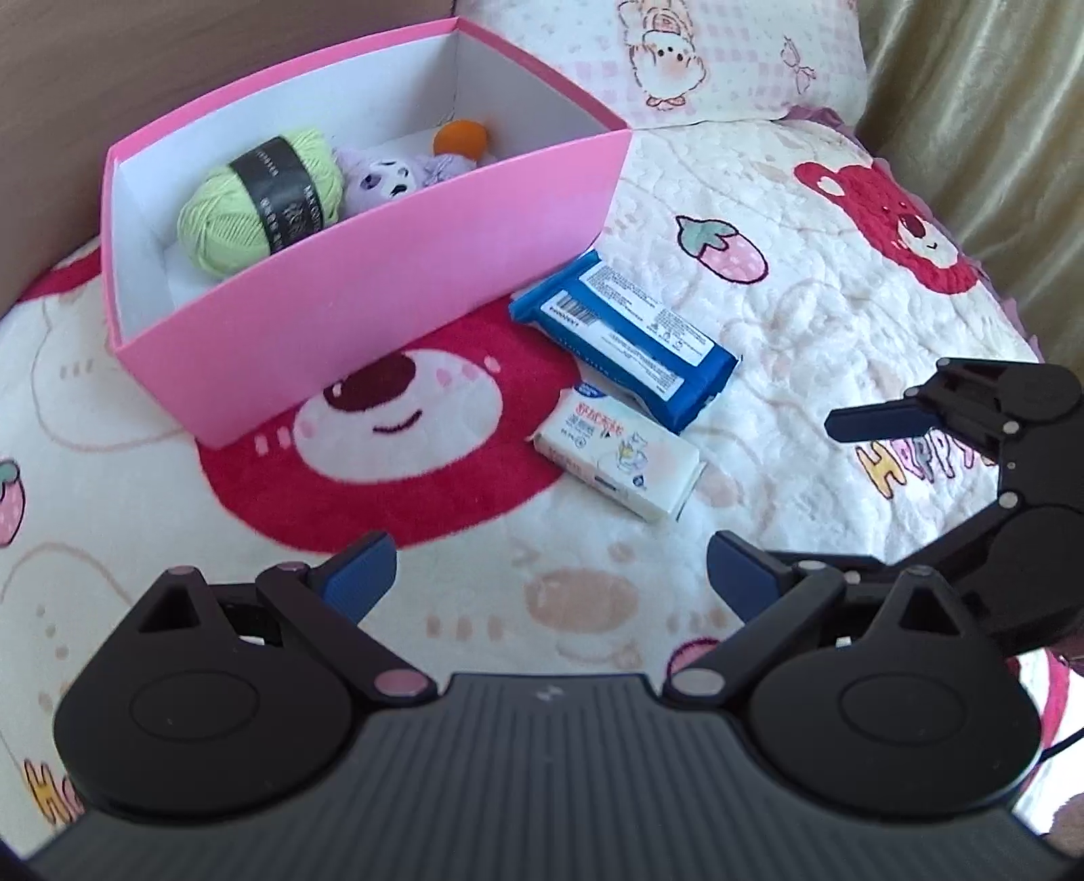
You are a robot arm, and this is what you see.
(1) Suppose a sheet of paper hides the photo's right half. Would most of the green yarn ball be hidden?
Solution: No.
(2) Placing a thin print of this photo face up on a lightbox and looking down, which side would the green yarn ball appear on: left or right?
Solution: Left.
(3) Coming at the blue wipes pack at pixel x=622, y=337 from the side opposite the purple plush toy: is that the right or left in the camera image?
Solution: Right.
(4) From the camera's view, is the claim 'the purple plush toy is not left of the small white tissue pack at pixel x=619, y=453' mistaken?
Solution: Yes.
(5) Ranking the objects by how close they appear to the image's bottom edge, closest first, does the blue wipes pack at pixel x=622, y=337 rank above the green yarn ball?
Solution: Yes.
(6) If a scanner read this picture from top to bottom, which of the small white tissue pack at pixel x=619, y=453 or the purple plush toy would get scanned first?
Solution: The purple plush toy.
